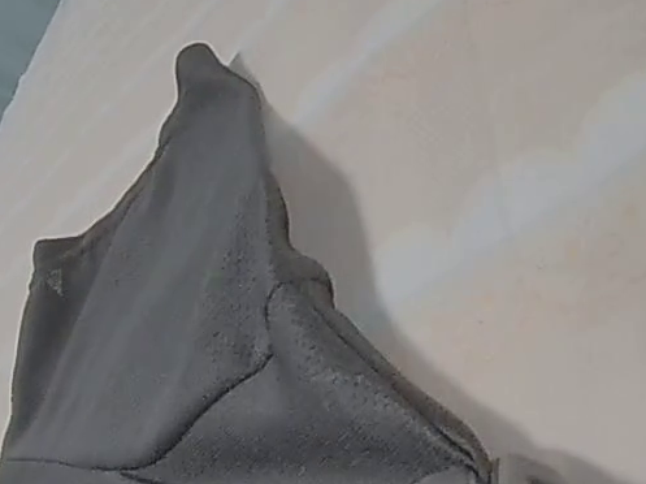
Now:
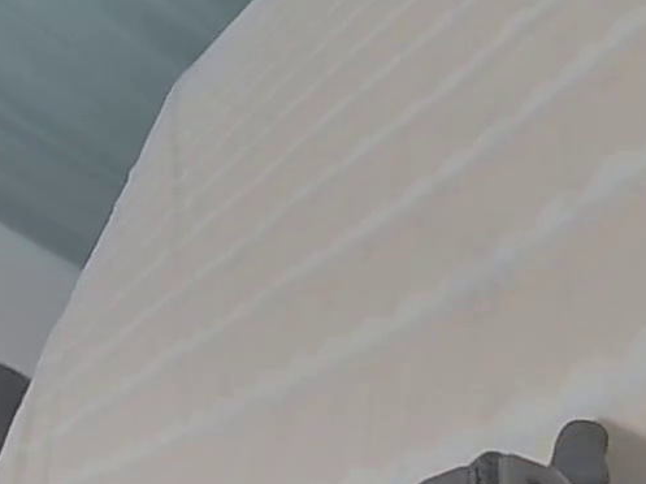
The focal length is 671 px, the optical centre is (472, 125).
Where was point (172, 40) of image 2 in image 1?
out of view
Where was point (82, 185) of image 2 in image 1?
out of view
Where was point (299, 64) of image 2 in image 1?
out of view
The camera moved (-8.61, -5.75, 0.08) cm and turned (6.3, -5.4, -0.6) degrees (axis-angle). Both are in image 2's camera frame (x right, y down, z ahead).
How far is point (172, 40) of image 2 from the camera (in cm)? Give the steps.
Same point in image 1: out of view, so can't triangulate
Depth ≈ 163.6 cm
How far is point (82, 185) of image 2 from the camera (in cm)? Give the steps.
Same point in image 1: out of view, so can't triangulate
Depth ≈ 202.3 cm
